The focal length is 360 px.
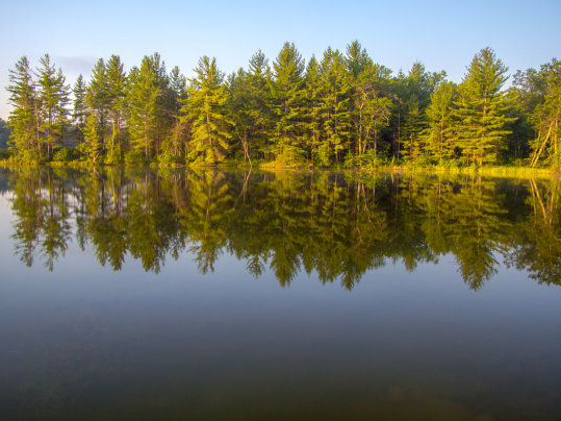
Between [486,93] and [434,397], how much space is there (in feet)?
143

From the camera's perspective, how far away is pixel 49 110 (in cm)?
4370

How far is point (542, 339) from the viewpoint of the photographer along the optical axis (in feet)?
12.4

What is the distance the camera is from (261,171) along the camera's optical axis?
120ft

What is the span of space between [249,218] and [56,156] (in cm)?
4327

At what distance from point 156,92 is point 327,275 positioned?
144 ft

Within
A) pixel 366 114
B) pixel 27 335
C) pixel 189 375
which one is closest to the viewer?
pixel 189 375

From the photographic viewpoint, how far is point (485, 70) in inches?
1515

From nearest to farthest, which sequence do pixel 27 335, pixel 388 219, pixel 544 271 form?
1. pixel 27 335
2. pixel 544 271
3. pixel 388 219

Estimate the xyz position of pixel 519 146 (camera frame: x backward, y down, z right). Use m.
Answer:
(-47.00, -8.17, 30.51)

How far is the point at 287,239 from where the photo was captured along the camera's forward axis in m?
7.57

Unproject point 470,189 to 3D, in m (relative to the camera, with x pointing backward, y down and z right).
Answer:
(-19.86, -1.16, 10.30)

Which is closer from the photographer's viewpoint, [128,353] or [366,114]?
[128,353]

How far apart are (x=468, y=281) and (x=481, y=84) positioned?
40.2 m

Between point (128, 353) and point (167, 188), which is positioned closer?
point (128, 353)

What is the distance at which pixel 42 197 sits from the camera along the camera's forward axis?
13138 mm

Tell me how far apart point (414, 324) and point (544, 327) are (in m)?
1.44

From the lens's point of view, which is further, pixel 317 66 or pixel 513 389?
pixel 317 66

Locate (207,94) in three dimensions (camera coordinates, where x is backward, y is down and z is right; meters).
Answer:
(-41.85, -13.55, -8.53)

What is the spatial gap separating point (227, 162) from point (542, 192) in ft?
107

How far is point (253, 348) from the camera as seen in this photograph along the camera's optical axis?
10.9 ft

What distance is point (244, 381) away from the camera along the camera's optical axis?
2.82 metres

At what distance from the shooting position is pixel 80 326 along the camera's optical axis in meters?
3.70
